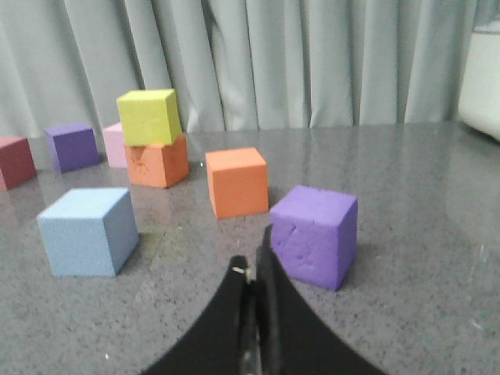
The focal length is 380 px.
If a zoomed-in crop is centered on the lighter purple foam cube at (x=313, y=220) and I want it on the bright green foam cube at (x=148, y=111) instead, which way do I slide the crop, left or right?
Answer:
Left
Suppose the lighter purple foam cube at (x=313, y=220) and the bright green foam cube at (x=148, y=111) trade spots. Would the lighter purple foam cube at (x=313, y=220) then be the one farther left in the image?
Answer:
Yes
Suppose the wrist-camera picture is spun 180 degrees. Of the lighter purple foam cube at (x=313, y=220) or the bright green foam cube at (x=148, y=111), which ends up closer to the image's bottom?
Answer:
The bright green foam cube
